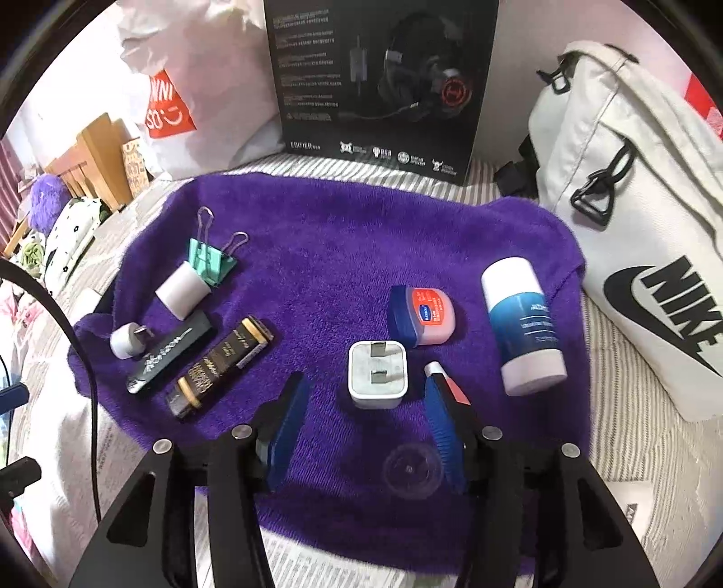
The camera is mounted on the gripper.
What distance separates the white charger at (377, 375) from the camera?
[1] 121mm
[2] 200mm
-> [1] 121mm
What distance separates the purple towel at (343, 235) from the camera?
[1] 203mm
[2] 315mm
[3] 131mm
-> [1] 203mm
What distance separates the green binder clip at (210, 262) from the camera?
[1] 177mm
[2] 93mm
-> [1] 177mm
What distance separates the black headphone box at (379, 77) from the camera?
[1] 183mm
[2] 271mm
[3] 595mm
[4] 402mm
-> [1] 183mm
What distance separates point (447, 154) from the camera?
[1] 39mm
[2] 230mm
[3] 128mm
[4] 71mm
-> [2] 230mm
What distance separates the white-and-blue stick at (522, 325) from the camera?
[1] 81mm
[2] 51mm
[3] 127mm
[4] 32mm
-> [3] 127mm
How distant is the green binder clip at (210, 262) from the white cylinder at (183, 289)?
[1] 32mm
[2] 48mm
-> [1] 32mm
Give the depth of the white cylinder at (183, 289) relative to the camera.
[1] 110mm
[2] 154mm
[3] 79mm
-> [2] 154mm
